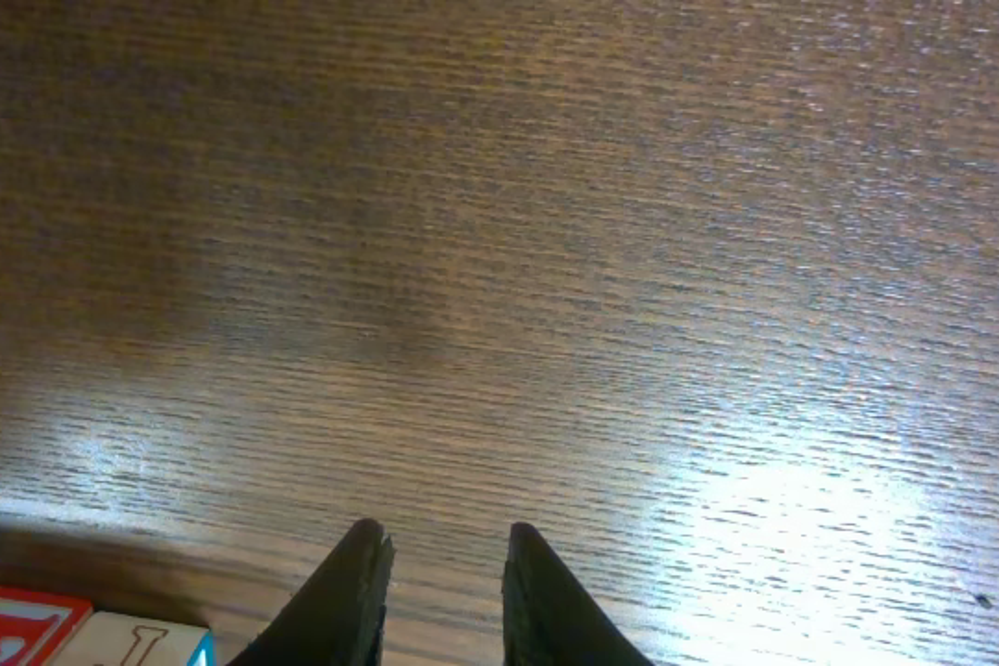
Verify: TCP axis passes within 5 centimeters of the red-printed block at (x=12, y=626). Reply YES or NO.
NO

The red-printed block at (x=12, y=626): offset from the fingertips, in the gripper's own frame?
left 10.3 centimeters / down 5.3 centimeters / forward 2.8 centimeters

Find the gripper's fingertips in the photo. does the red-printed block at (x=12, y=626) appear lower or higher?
lower

